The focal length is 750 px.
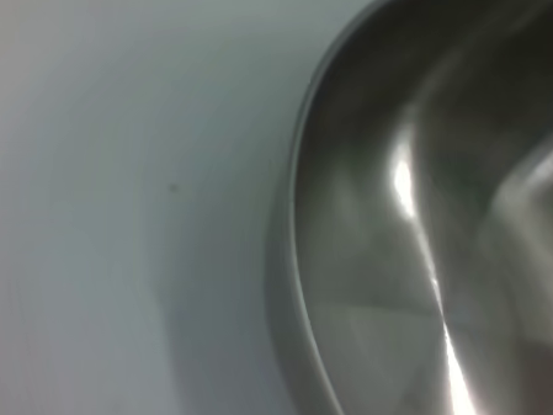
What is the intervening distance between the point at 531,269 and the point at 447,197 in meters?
0.045

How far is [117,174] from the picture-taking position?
0.906 feet

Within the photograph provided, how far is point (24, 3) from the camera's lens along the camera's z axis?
0.931 feet

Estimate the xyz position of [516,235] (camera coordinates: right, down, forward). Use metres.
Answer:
(0.100, 0.012, 0.324)

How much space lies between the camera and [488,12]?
0.277 meters

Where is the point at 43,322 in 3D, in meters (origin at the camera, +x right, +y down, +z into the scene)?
(-0.078, 0.038, 0.249)

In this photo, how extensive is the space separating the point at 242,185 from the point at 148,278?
0.055m

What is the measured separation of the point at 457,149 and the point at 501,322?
0.236 feet

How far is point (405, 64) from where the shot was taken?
28.7 centimetres

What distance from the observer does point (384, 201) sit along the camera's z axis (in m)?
0.309

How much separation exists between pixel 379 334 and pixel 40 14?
0.590 ft

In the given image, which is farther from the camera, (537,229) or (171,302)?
(537,229)

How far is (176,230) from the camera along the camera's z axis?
0.278 metres

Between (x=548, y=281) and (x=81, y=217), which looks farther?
(x=548, y=281)

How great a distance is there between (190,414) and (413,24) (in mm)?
157

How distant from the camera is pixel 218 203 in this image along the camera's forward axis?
0.947 feet

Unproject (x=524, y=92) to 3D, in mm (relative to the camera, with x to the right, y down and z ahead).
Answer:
(99, -46, 309)

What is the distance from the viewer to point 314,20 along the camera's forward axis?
338 millimetres

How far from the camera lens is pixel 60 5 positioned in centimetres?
29.0

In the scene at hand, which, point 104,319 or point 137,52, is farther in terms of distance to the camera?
point 137,52

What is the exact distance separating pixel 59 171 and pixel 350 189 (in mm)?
114
